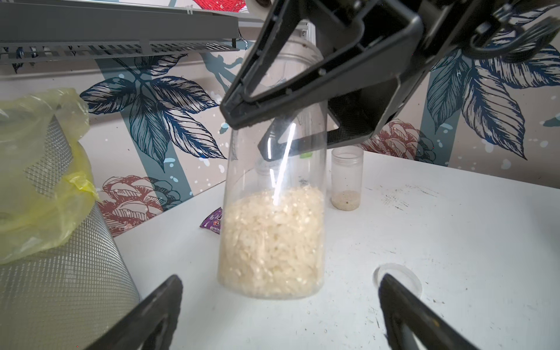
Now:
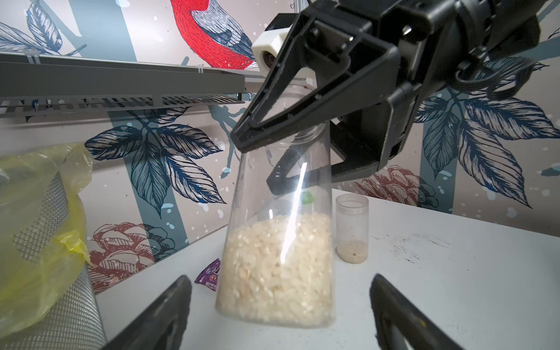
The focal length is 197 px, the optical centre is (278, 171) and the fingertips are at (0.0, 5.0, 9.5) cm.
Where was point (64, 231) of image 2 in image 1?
[71, 172]
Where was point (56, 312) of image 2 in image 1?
[77, 240]
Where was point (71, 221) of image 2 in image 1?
[76, 164]
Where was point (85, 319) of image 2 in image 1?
[105, 249]
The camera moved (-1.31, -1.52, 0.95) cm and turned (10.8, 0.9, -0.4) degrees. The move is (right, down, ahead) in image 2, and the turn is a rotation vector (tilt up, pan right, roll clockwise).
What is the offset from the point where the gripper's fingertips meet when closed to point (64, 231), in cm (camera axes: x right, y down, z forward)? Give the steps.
Same point in image 1: (71, 172)
Lens distortion: small, but non-square pixels can throw off triangulation
Depth ≈ 17.7 cm
Right of the camera ≈ -19.3 cm
Down from the camera ≈ 5.1 cm
Offset = (right, down, depth) − fingertips = (-19.3, 5.1, 17.7) − (0.0, 5.0, 9.5) = (-19.3, 0.1, 8.2) cm
If I closed now, would that point be between the fingertips? no
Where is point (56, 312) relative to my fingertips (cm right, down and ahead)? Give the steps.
Same point in image 1: (77, 240)
Lens distortion: small, but non-square pixels can throw off triangulation
Depth ≈ 17.0 cm
Right of the camera ≈ -19.3 cm
Down from the camera ≈ 11.5 cm
Offset = (right, down, depth) − fingertips = (-19.3, 11.5, 17.0) − (0.0, 5.0, 9.5) = (-19.3, 6.5, 7.5) cm
If I closed now, would that point be between the fingertips? no
